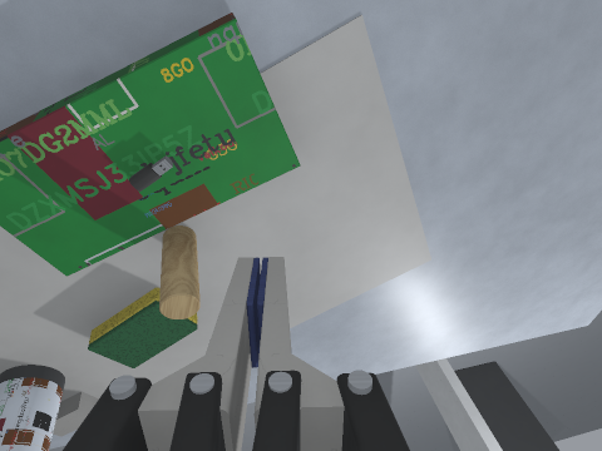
Estimate the camera's range to the box located at [117, 134]. I need it in inches.
9.6 inches.
What's the camera's distance to the plug located at [151, 173], in inches?
Roughly 10.1 inches from the viewpoint.
If you stretched a string from the sponge located at [139, 332] straight to the block located at [73, 412], how long would it be, in inches?
approx 6.7 inches
What is the true 3D distance from the cylinder located at [179, 273] to the box located at [117, 134], in inches?
~4.3 inches
Find the real distance, not the image one, between the plug located at [151, 173] and pixel [183, 174]. I need it in inches.
Around 1.0 inches, point to point.
Work out how far the cylinder located at [179, 273] is from the camera's viewpoint. I need it in inches.
The depth is 11.1 inches.
How far is pixel [217, 196] from pixel [181, 83], in inches?
Estimated: 3.6 inches.
Camera-wise, the sponge located at [139, 332] or the block located at [73, 412], which is closer?
Looks like the sponge.
